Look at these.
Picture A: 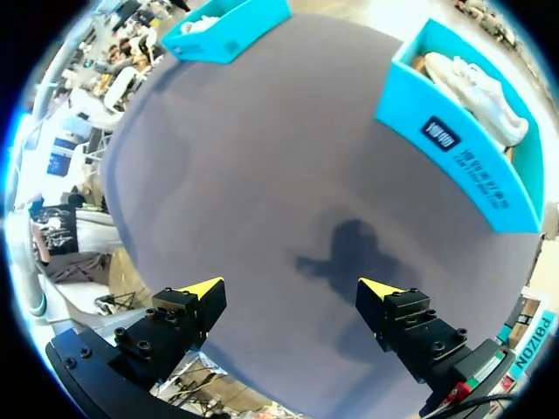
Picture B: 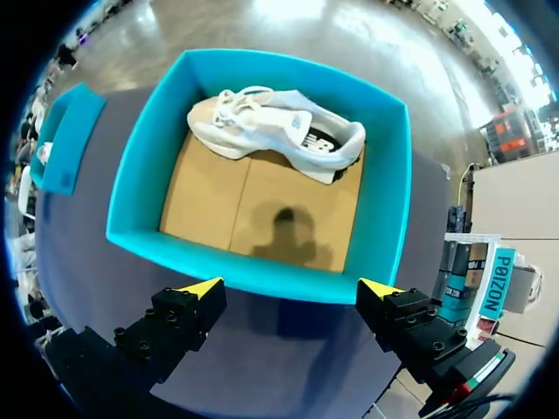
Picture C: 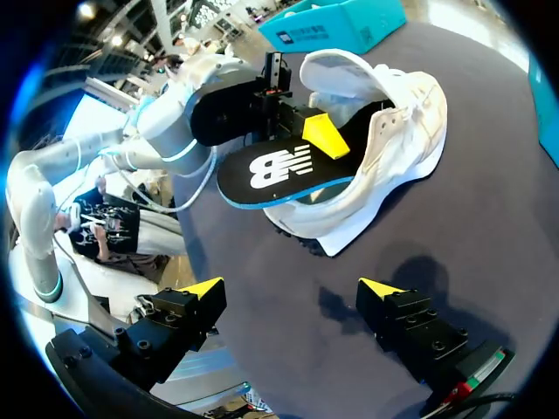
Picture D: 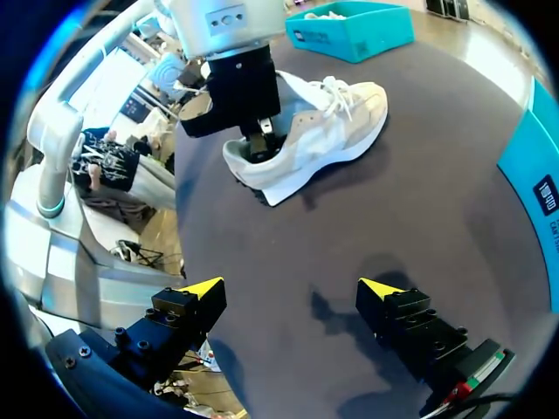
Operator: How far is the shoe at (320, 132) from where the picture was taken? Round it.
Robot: About 22 centimeters from the camera.
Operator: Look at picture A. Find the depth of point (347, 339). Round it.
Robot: About 27 centimeters.
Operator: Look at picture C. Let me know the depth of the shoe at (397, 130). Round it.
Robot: Somewhere near 12 centimeters.
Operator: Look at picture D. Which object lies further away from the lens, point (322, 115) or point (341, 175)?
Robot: That would be point (341, 175).
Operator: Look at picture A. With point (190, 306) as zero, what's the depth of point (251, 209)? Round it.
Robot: 25 centimeters behind.
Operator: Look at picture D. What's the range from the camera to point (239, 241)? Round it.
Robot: Close to 32 centimeters.
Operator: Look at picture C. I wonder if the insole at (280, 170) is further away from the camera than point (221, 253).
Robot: No
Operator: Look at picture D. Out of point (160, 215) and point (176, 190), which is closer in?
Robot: Point (176, 190) is in front.
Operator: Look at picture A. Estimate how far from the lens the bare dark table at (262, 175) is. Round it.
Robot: Somewhere near 31 centimeters.
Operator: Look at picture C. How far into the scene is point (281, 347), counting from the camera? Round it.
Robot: I'd estimate 21 centimeters.
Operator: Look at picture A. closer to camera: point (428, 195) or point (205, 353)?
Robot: Point (428, 195) is in front.
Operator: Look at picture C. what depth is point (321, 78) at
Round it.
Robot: Close to 13 centimeters.
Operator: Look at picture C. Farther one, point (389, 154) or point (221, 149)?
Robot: Point (221, 149) lies farther out.
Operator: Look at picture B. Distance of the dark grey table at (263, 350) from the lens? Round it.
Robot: It's about 30 centimeters away.
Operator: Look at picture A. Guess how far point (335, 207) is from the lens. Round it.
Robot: Estimated at 28 centimeters.
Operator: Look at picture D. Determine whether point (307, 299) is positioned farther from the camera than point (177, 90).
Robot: No
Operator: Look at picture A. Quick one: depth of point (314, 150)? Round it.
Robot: Roughly 29 centimeters from the viewpoint.
